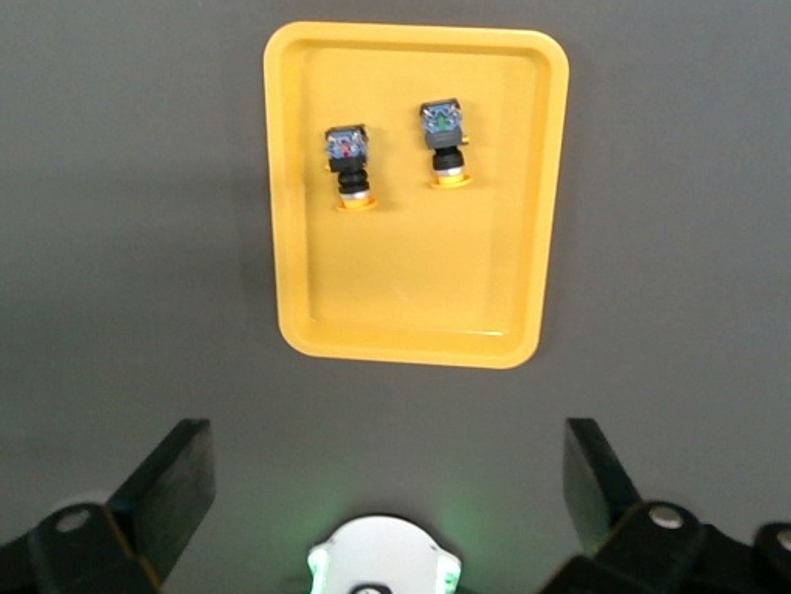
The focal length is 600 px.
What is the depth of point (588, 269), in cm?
60.8
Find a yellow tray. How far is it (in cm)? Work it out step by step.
Pixel: (431, 276)
Edges: (404, 360), (417, 27)
Size in the image = √((417 - 404)² + (360 - 27)²) = 333 px
Real size ≈ 33.2 cm
Depth = focal length · real size / size in the image = 600 · 33.2 / 333 = 59.8 cm
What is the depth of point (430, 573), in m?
0.701
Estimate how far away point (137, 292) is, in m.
0.653
